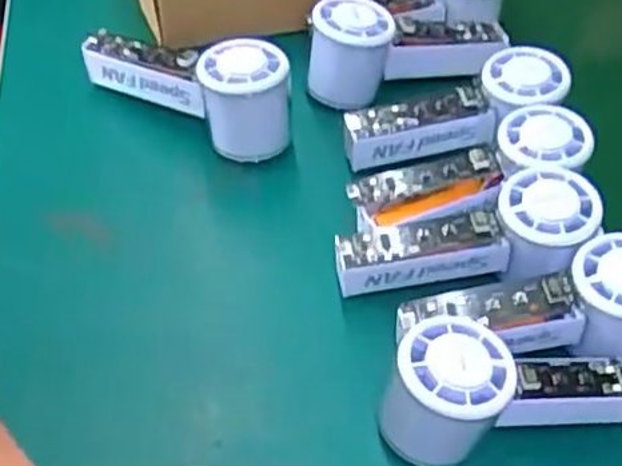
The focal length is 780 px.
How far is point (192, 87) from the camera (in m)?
0.487
